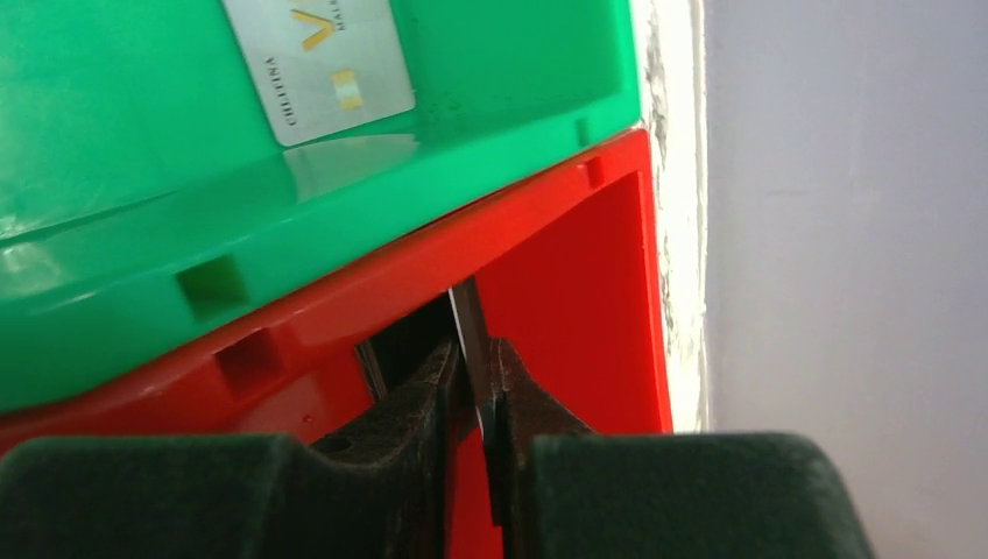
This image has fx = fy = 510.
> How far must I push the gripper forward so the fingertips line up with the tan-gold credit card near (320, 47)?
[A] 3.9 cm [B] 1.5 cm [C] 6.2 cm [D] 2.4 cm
[C]
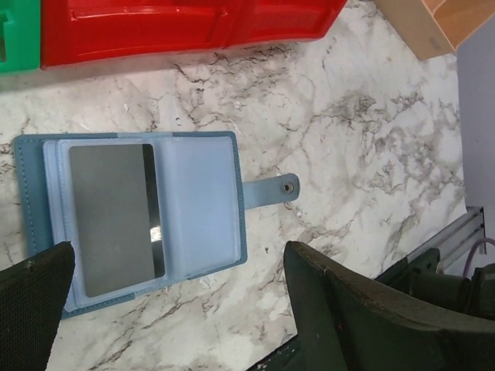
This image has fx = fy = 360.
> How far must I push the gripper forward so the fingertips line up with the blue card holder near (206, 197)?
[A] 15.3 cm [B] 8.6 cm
[B]
